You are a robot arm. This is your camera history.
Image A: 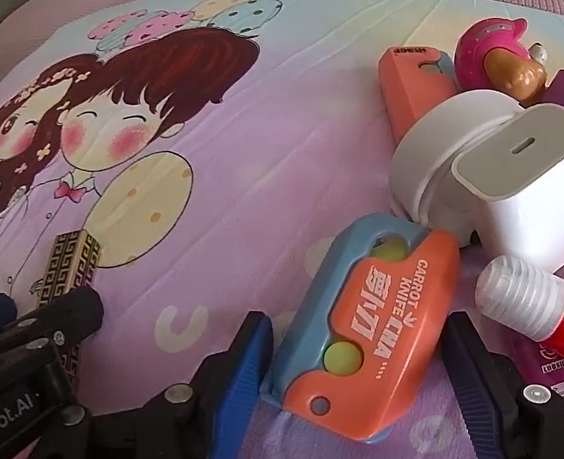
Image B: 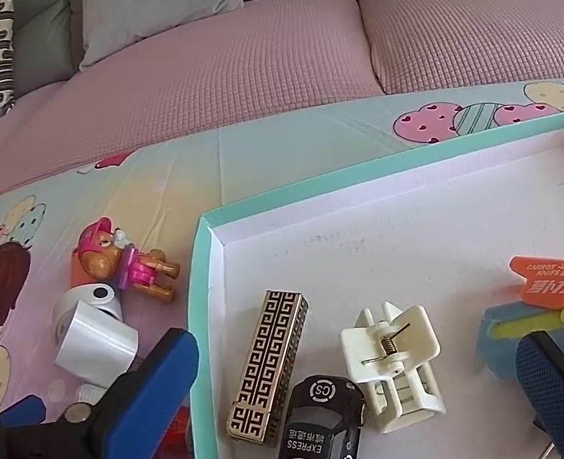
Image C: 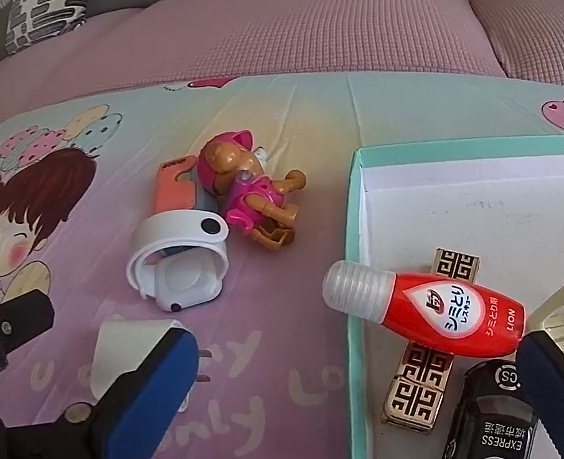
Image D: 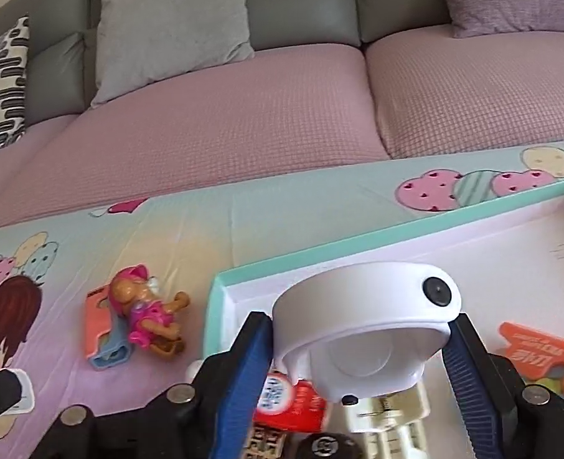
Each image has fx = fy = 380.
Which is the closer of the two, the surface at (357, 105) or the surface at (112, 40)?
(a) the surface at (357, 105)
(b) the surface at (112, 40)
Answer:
a
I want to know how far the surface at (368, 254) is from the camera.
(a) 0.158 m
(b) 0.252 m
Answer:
b
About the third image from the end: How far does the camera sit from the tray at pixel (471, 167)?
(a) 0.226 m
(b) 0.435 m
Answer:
a
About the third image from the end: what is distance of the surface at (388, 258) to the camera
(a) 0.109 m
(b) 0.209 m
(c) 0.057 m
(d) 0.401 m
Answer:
b
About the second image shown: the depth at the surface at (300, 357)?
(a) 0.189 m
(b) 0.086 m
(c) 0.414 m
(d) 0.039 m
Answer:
a
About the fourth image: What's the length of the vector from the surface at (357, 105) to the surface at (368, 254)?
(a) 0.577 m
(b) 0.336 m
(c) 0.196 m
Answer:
b
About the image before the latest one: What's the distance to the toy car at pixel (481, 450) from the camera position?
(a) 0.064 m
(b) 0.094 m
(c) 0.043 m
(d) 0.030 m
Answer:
b
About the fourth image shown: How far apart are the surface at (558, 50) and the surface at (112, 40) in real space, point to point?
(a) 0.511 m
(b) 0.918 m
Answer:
b
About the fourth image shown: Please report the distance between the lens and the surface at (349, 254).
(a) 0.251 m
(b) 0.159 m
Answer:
a
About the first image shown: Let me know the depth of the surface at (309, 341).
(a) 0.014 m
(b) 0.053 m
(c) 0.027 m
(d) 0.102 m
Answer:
d
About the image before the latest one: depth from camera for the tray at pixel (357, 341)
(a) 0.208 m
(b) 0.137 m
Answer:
b
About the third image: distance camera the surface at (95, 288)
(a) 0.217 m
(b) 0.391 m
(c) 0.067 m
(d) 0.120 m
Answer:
a
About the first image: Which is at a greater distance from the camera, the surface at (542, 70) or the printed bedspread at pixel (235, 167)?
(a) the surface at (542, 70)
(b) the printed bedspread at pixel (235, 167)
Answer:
b
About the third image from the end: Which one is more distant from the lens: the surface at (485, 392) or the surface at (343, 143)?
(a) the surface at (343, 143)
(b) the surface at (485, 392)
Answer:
a
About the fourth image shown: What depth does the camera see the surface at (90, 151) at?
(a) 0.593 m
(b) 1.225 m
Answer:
a
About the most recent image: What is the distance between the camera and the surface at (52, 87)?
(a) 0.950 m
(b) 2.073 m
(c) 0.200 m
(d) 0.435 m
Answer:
a
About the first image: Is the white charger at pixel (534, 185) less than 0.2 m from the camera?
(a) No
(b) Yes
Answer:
b
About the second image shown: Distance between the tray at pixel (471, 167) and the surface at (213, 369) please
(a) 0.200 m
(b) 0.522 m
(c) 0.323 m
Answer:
a
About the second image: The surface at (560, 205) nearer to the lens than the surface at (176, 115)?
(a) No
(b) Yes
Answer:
b
